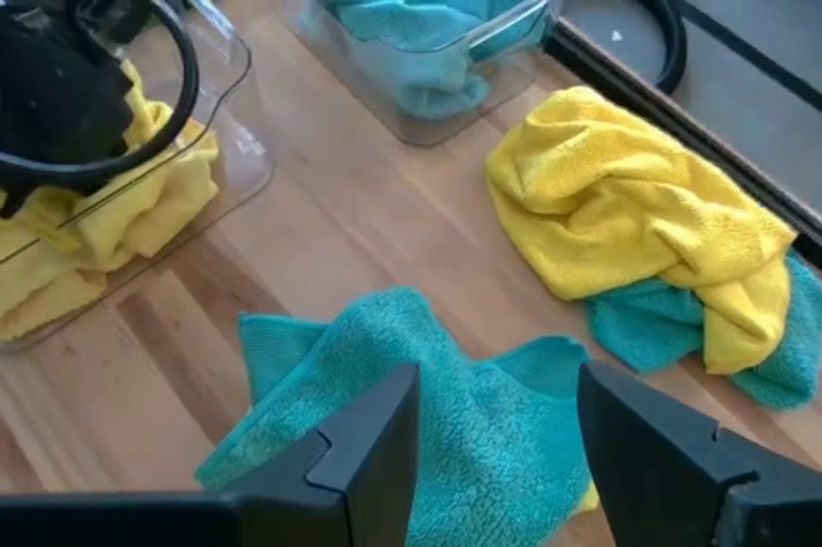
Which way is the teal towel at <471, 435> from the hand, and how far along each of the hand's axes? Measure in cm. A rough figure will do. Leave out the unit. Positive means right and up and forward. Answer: [0, -12, 15]
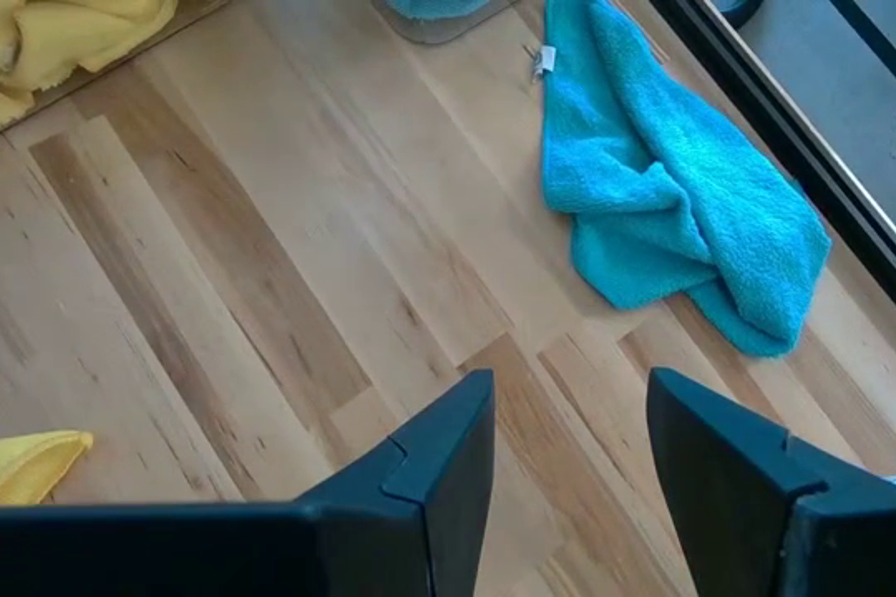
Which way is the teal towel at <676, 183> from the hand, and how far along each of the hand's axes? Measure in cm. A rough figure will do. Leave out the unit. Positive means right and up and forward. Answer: [8, 1, 23]
